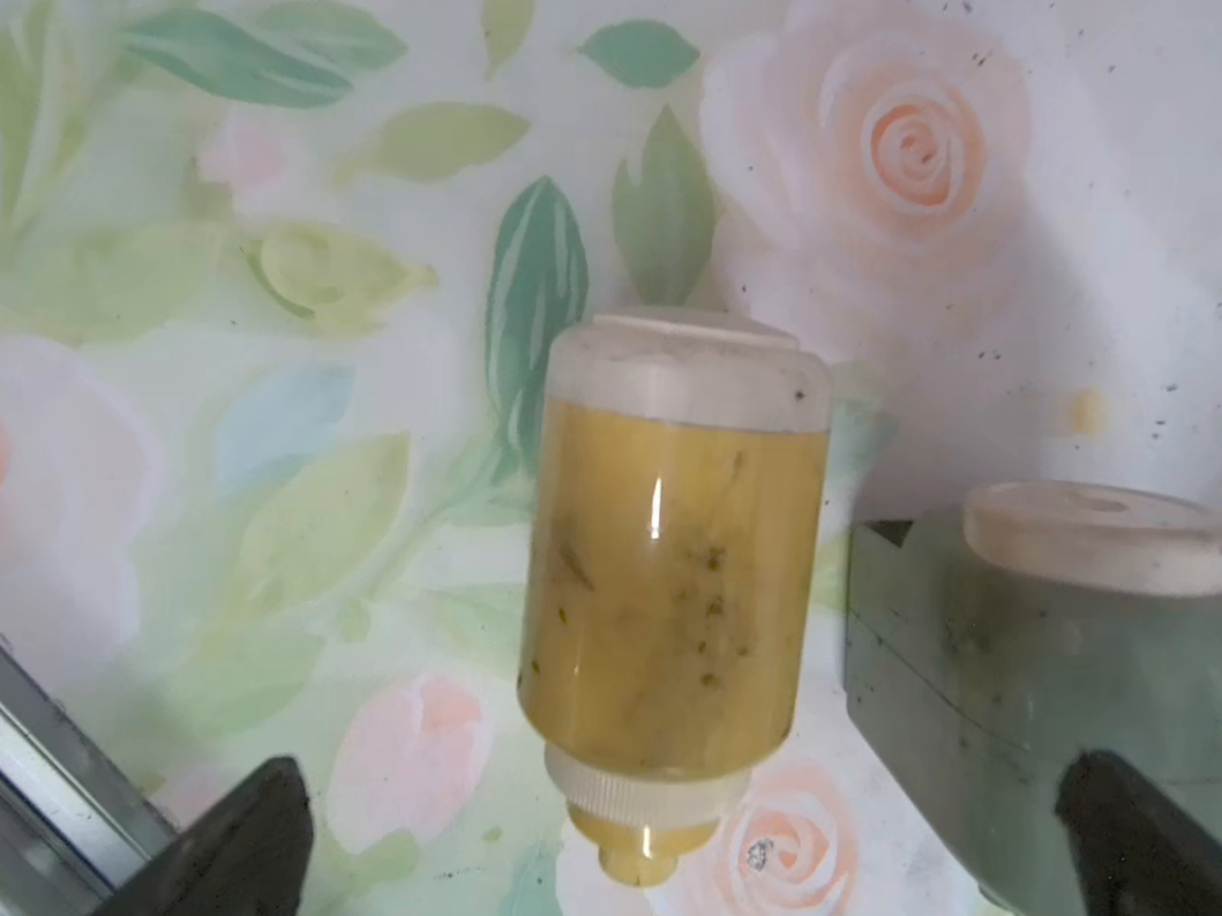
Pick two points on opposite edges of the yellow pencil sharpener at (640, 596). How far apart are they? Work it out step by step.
Real span ≈ 4.5 cm
Edge pixels: (528, 585), (807, 614)
Span in the image = √((807 - 528)² + (614 - 585)²) = 281 px
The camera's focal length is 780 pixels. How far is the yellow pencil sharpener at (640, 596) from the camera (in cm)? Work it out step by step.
Depth = focal length · real span / span in the image = 780 · 4.5 / 281 = 12.5 cm
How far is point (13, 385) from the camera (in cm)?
17.3
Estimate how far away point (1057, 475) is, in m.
0.220
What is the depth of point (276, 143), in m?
0.181
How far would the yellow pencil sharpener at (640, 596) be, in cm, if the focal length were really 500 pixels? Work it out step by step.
Depth = focal length · real span / span in the image = 500 · 4.5 / 281 = 8.0 cm
